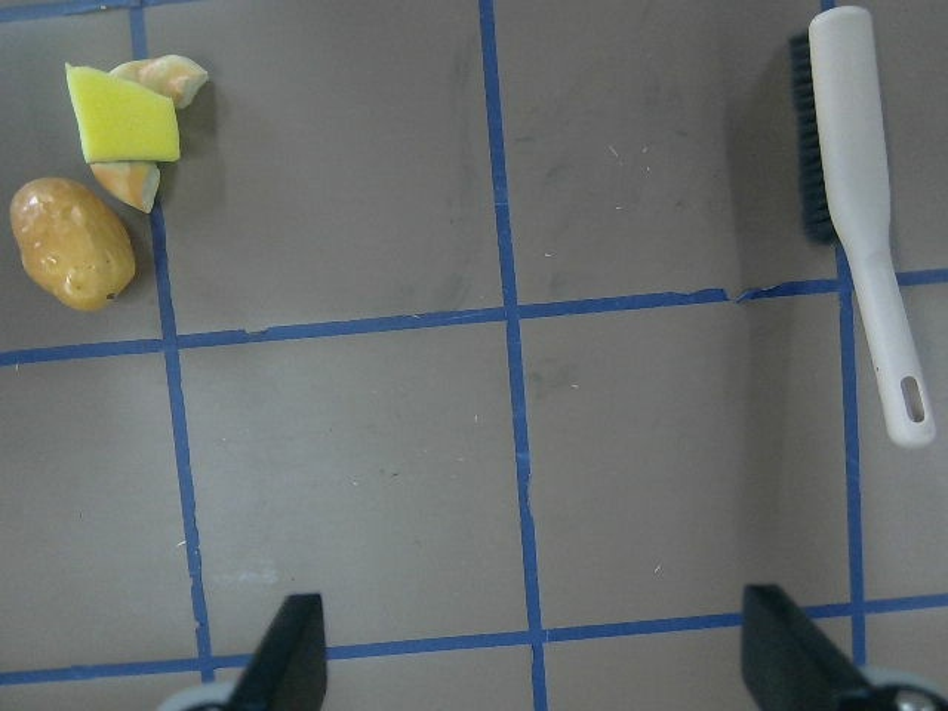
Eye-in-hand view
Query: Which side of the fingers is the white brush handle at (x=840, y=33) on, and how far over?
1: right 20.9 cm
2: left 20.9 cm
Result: 1
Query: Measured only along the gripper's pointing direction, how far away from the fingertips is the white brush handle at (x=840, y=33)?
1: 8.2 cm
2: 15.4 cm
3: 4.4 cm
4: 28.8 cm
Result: 4
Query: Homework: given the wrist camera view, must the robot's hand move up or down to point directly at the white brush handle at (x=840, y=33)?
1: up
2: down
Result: 1
